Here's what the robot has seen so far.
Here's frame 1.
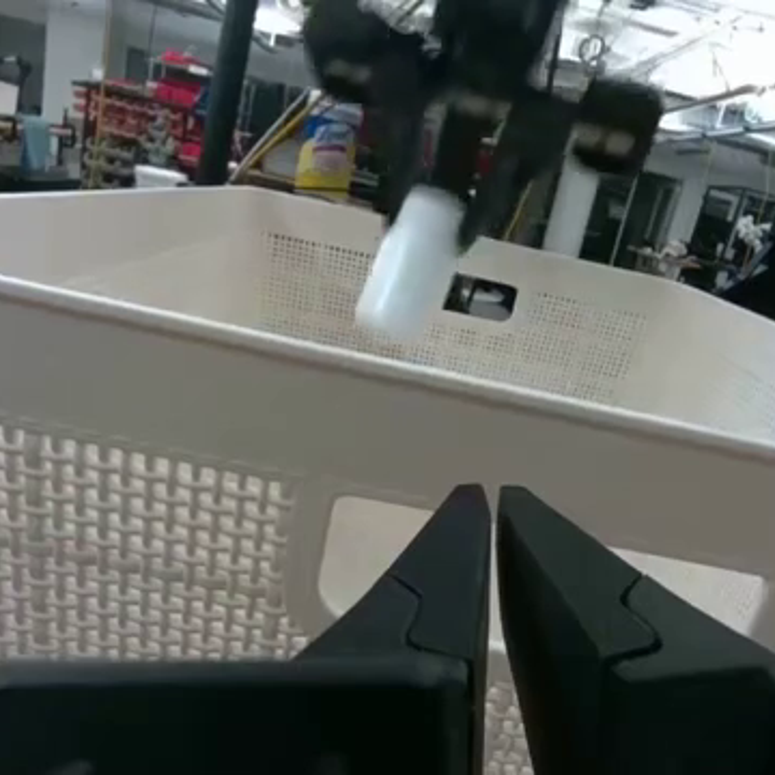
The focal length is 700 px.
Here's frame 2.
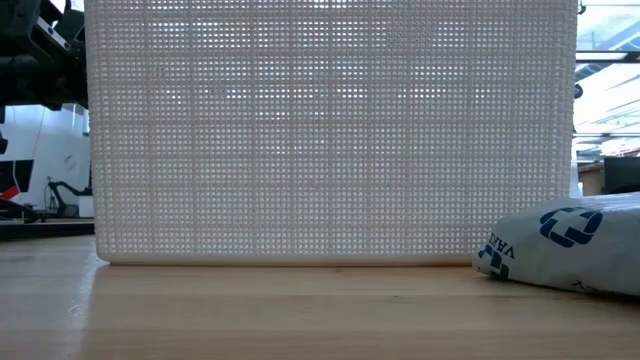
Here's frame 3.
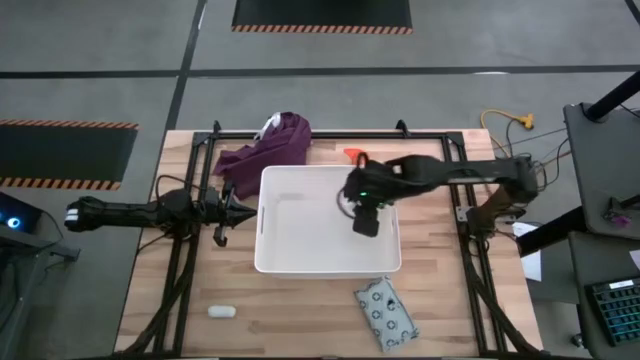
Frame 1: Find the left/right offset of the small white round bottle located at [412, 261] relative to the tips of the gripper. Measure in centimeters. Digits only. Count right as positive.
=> -2.0
